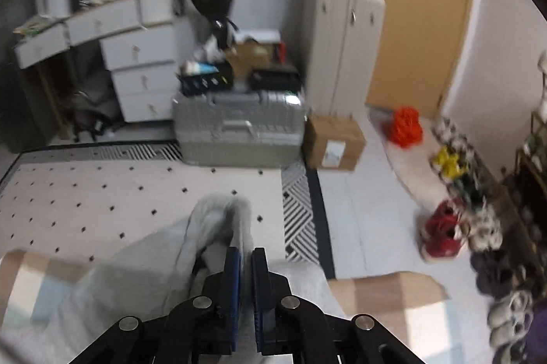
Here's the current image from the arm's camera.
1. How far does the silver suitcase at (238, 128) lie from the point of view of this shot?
Approximately 88.2 centimetres
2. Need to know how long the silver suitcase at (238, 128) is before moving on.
Approximately 50.9 centimetres
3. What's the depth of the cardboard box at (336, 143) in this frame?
Approximately 93.0 centimetres
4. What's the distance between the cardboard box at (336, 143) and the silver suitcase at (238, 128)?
Approximately 41.1 centimetres
